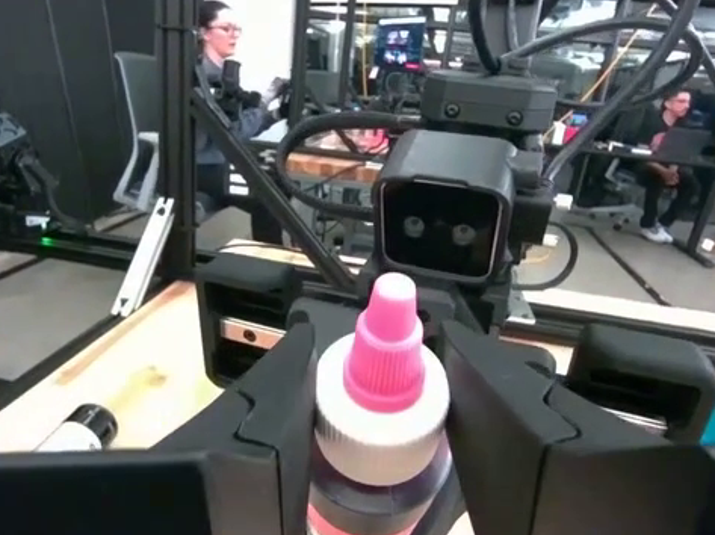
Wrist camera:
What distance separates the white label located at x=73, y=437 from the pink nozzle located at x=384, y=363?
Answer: 30.8 centimeters
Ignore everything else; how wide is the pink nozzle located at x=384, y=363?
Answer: 1.2 centimeters
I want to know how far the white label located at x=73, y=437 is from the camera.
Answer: 31.5 centimeters
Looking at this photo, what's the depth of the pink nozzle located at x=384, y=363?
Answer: 8.4 centimeters
